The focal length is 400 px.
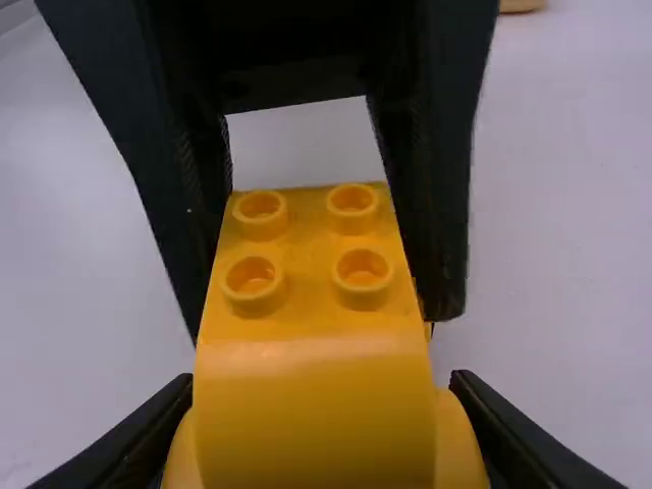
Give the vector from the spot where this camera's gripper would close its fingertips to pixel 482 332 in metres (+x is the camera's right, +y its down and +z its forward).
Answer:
(0.047, -0.009, 0.026)

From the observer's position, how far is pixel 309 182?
178mm

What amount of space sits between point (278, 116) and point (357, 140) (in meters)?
0.05

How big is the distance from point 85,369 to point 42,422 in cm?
1.6

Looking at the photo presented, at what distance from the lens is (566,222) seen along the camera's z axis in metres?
0.15

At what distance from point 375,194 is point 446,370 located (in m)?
0.06

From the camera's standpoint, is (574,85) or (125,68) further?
(574,85)

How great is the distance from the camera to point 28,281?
0.473 feet

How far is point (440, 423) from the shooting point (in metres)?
0.07

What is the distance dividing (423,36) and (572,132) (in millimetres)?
170

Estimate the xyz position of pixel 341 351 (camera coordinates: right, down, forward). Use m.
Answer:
(0.002, 0.015, 0.057)

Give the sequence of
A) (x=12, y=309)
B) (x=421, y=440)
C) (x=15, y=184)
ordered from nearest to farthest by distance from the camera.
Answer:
(x=421, y=440) → (x=12, y=309) → (x=15, y=184)

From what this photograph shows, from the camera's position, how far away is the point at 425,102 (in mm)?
71

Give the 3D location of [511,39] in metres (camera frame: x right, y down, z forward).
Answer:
(0.136, -0.154, 0.291)

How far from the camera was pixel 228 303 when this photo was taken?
2.38 inches

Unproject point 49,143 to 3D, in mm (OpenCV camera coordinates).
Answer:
(-151, -58, 214)

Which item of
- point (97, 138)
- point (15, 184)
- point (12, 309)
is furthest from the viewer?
point (97, 138)

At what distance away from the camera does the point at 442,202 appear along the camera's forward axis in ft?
0.24

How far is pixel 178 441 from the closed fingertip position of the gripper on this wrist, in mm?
36

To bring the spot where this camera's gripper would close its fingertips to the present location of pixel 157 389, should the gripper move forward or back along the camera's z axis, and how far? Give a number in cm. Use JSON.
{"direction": "forward", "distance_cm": 1.8}

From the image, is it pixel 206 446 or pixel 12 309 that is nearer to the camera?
pixel 206 446

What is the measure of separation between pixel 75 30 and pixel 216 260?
0.04 metres

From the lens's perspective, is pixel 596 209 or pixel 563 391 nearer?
pixel 563 391

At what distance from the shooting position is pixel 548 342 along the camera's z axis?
0.386 feet

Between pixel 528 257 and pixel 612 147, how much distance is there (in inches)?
3.70

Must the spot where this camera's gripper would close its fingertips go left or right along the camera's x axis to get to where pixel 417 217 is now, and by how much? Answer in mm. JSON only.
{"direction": "right", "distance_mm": 17}

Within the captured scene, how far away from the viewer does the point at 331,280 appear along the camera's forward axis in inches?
2.45
